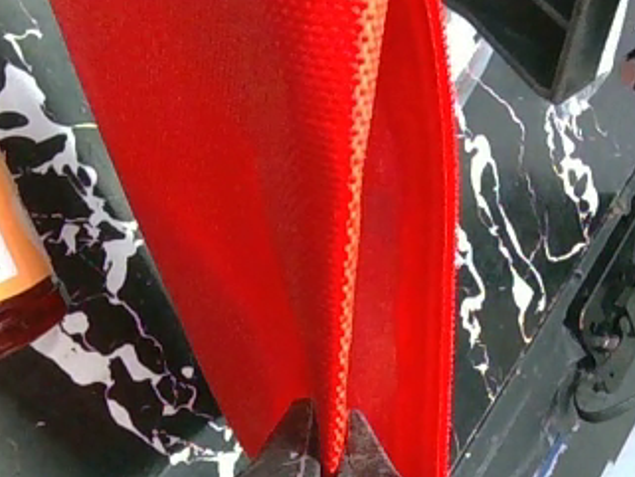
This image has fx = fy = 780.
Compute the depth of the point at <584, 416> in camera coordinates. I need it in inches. I'd say 16.9in.
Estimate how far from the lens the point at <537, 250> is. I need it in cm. That's 39.3cm.
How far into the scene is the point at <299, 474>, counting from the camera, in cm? 10.2cm from the camera.
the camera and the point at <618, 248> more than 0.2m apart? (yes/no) Yes.
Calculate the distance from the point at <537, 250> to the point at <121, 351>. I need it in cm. Around 23.3cm.
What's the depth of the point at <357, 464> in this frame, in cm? Looks like 10.6cm.
